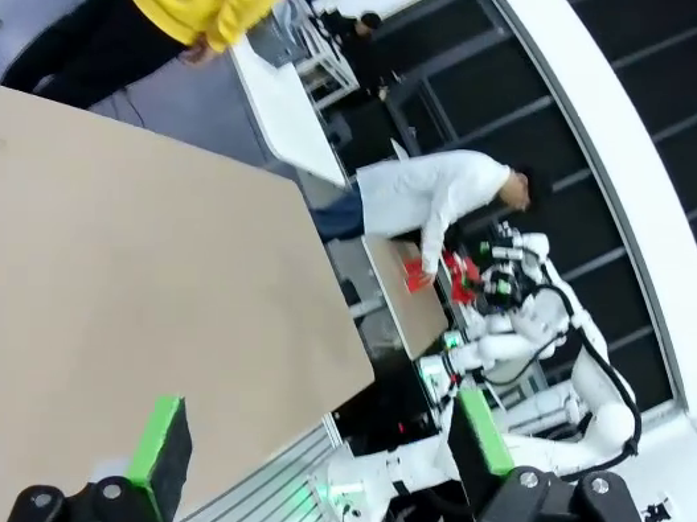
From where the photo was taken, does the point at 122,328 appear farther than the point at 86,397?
Yes

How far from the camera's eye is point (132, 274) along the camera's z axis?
61.5 cm

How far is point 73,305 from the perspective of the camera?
1.635ft

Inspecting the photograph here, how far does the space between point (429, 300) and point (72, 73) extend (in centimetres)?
231.2

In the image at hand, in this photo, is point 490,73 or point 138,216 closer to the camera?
point 138,216

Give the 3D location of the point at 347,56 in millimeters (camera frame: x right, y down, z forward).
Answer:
(3, -1931, 4255)

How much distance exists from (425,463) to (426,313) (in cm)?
172.5

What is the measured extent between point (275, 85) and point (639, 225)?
322.5 centimetres

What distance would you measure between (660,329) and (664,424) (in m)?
0.85

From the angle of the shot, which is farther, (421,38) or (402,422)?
(421,38)

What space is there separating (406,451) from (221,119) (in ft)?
8.75

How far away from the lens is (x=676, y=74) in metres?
3.24

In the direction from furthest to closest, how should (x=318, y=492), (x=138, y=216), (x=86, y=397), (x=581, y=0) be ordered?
(x=581, y=0) → (x=318, y=492) → (x=138, y=216) → (x=86, y=397)

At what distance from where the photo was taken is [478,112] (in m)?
3.99

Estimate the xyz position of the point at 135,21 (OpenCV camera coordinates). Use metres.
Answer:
(-0.536, -0.618, 1.041)

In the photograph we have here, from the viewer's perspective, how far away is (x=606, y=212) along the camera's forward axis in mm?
3695

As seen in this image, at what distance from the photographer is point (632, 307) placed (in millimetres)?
3653

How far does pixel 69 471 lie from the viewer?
39.6cm

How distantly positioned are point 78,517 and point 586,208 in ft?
13.98

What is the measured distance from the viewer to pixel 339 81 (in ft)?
12.39

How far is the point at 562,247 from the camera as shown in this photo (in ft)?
12.65

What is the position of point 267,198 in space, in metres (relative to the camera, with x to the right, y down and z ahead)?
(-0.193, -0.150, 1.136)

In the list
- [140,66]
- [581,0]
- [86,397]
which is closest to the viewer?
[86,397]
